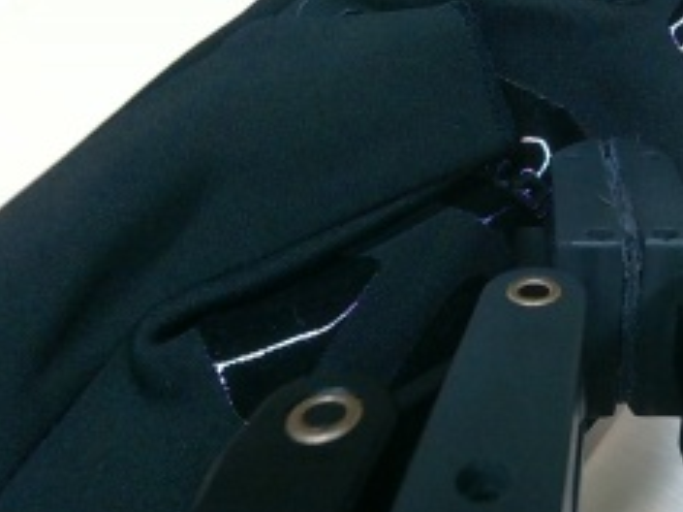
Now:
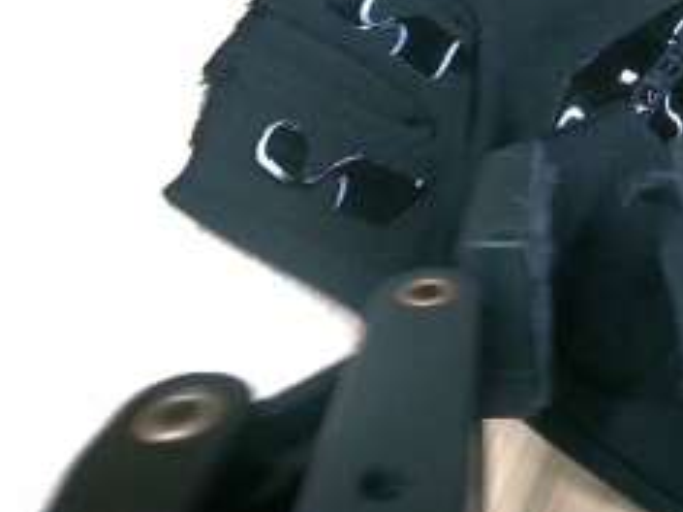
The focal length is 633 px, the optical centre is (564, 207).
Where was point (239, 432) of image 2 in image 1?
on the gripper
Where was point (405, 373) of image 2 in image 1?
on the gripper
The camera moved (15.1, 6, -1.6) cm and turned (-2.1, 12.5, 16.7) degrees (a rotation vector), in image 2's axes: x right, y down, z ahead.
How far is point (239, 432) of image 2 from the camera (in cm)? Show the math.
Match in image 1: it moves with the camera, so can't triangulate
Depth ≈ 5.8 cm
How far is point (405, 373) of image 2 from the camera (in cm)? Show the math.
Match in image 1: it moves with the camera, so can't triangulate
Depth ≈ 6.2 cm
